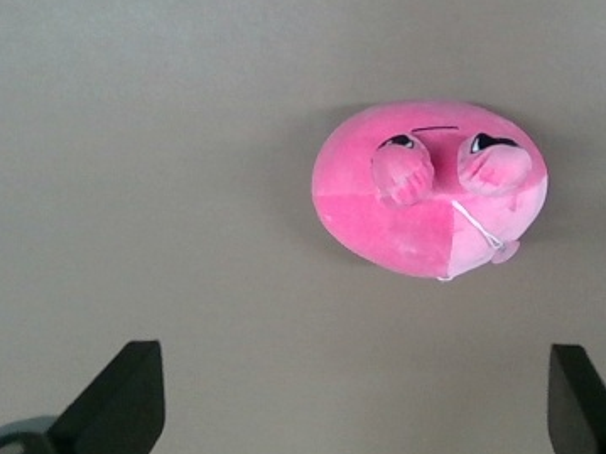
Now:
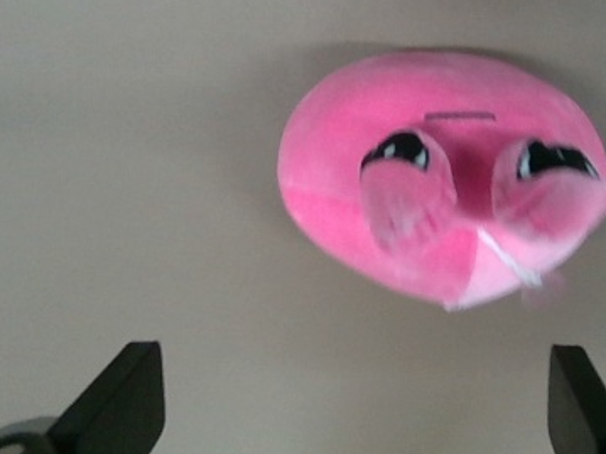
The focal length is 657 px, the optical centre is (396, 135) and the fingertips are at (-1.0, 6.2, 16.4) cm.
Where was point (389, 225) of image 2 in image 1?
[391, 183]
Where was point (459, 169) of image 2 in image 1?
[437, 159]
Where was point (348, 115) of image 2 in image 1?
[360, 137]
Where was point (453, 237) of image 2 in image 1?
[436, 209]
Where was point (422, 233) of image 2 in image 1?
[412, 186]
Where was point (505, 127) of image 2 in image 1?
[464, 132]
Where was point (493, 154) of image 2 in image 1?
[457, 146]
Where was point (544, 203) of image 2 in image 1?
[488, 162]
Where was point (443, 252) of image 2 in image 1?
[430, 223]
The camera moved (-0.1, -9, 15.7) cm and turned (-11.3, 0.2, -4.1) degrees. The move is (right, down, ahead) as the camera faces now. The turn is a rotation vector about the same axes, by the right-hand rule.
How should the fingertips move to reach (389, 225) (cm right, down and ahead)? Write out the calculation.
In image 1: (391, 183)
Lens distortion: small
With the camera's turn undone = (391, 183) rotated by (11.3, -0.2, 4.1) degrees = (390, 52)
Parallax in y = 52 - 225 = -173 px
Pixels from centre = 52 - 135 = -83 px
Depth = (focal length * move down - pixels from centre * move ahead) / parallax = (657 * (-9) - (-83) * 15.7) / (-173) = (-5913 - (-1303.1)) / (-173) = -4609.9 / (-173) = 26.6 cm
Right of the camera = (x - centre x) * depth / focal length = (389 - 396) * 26.6 / 657 = -0.3 cm
Down from the camera = (y - centre y) * depth / focal length = (225 - 135) * 26.6 / 657 = 3.6 cm
Offset = (right, down, depth) - fingertips = (-0.3, 3.6, 26.6) - (-1.0, 6.2, 16.4) = (0.7, -2.6, 10.2) cm
If I closed now, would that point be between the fingertips? no
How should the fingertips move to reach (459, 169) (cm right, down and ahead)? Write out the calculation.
In image 1: (437, 159)
Lens distortion: small
With the camera's turn undone = (437, 159) rotated by (11.3, -0.2, 4.1) degrees = (438, 31)
Parallax in y = 31 - 169 = -138 px
Pixels from centre = 31 - 135 = -104 px
Depth = (focal length * move down - pixels from centre * move ahead) / parallax = (657 * (-9) - (-104) * 15.7) / (-138) = (-5913 - (-1632.8)) / (-138) = -4280.2 / (-138) = 31.0 cm
Right of the camera = (x - centre x) * depth / focal length = (459 - 396) * 31.0 / 657 = 3.0 cm
Down from the camera = (y - centre y) * depth / focal length = (169 - 135) * 31.0 / 657 = 1.6 cm
Offset = (right, down, depth) - fingertips = (3.0, 1.6, 31.0) - (-1.0, 6.2, 16.4) = (4.0, -4.6, 14.6) cm
If I closed now, would that point be between the fingertips? no
